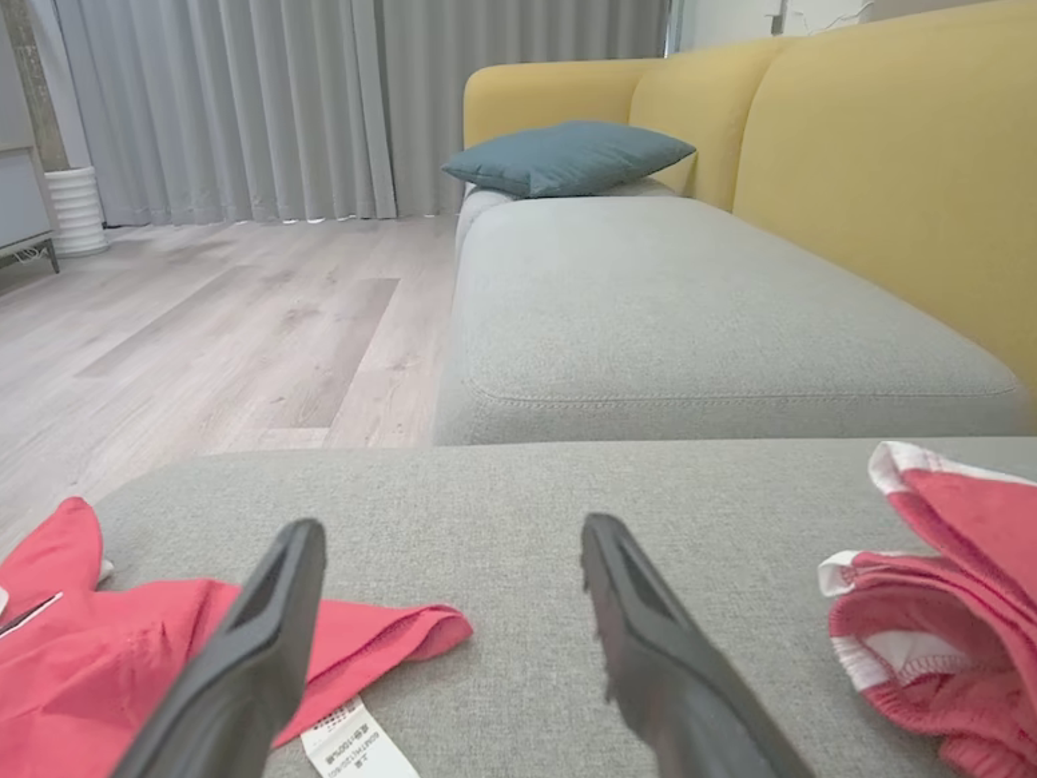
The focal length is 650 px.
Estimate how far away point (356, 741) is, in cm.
22.7
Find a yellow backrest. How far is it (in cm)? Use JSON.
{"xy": [1028, 155], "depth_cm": 64.0}
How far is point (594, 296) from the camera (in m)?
0.750
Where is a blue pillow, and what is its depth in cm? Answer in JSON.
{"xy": [571, 159], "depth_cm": 154.8}
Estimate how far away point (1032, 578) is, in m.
0.188
